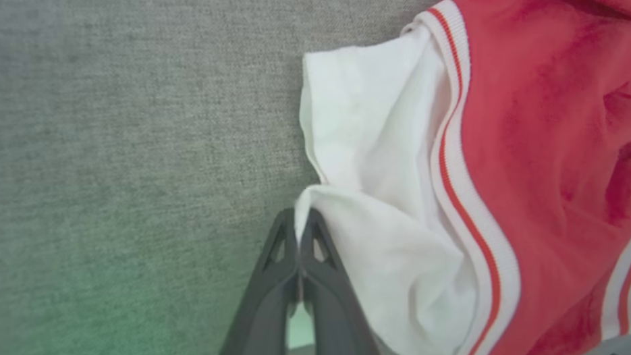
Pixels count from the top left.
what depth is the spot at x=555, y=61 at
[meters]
Approx. 0.149 meters.
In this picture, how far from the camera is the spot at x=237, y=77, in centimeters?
Approx. 10.7 centimeters.
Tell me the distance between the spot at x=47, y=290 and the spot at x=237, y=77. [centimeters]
Approx. 8.2 centimeters.
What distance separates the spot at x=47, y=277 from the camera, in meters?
Approx. 0.087 meters.
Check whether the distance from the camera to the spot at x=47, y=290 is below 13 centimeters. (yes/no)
Yes.
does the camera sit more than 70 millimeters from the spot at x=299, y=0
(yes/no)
Yes.
